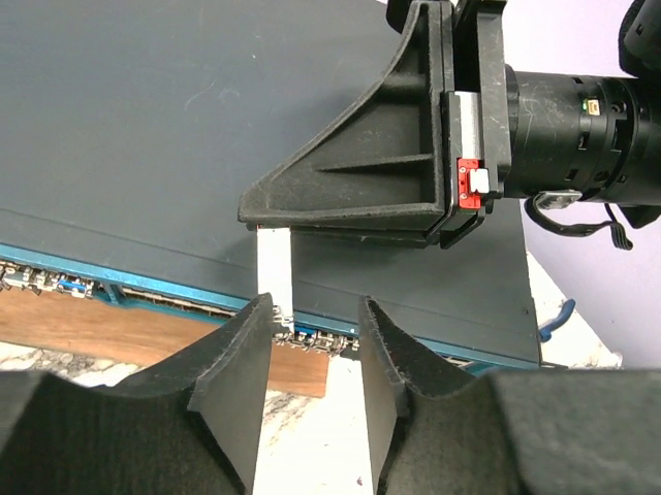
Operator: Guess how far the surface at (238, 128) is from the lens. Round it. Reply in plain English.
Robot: The distance from the camera to the surface at (238, 128) is 24 cm.
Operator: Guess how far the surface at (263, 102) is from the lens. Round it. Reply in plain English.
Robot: The distance from the camera to the surface at (263, 102) is 25 cm.
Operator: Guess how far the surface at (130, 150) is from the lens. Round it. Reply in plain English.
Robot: The distance from the camera to the surface at (130, 150) is 21 cm.
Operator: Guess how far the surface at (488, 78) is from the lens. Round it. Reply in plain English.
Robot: The distance from the camera to the surface at (488, 78) is 15 cm.
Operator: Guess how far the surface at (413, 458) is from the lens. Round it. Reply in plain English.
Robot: The distance from the camera to the surface at (413, 458) is 6 cm.
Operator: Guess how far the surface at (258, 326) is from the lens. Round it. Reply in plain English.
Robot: The distance from the camera to the surface at (258, 326) is 13 cm.
